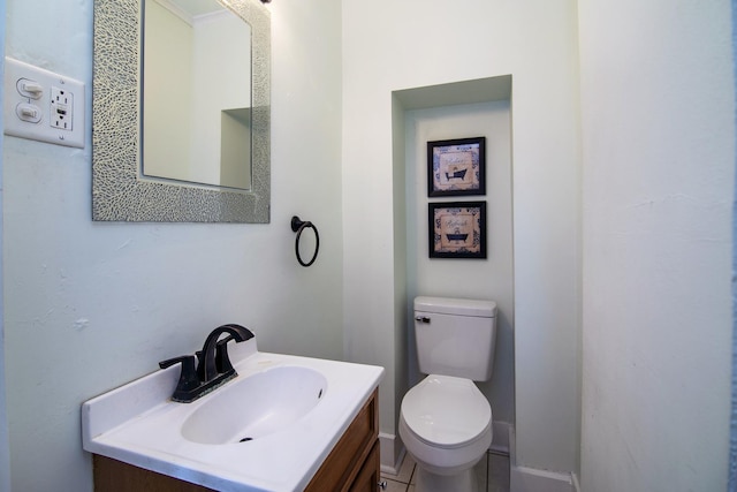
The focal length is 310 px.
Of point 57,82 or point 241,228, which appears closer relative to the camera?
point 57,82

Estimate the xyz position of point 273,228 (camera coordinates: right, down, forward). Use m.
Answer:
(-0.36, -0.07, 1.18)

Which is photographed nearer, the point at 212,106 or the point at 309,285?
the point at 212,106

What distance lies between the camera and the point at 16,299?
0.52m

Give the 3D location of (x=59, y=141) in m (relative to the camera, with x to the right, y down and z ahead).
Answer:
(-0.56, -0.19, 0.56)

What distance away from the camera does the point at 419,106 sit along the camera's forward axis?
1.91 metres

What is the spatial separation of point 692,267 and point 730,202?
0.43 ft

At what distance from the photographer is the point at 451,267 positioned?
74.9 inches

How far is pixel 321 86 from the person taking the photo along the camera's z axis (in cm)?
155

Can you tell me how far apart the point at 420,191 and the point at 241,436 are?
5.13ft

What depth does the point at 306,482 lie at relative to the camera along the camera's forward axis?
51cm

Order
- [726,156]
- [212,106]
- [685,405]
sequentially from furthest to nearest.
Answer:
[212,106], [685,405], [726,156]

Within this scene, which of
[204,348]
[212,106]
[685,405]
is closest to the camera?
[685,405]

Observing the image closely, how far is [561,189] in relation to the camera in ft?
4.69

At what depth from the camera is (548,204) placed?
1.45 m

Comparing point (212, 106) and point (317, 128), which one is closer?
point (212, 106)

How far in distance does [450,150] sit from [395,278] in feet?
2.81

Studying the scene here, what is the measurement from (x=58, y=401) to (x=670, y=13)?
4.22ft

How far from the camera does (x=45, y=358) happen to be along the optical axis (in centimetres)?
55

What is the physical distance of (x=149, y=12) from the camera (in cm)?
74

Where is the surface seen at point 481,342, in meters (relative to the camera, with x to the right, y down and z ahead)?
(0.60, 0.51, 1.64)

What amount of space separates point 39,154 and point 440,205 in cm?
170

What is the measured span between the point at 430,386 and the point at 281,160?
1.29 m
